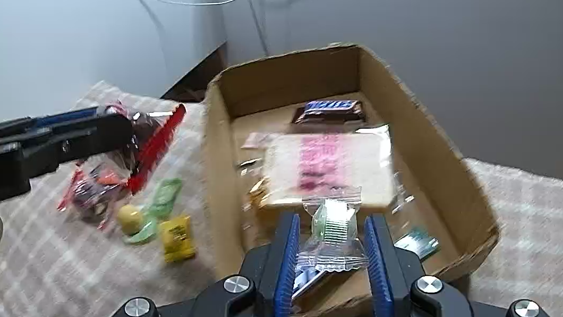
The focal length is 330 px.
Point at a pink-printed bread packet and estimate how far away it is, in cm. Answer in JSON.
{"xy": [326, 165], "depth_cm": 24.6}
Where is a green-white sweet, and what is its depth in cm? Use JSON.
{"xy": [334, 228], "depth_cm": 12.5}
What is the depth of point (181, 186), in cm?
29.3
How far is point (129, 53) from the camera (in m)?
0.535
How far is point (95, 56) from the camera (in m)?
0.462
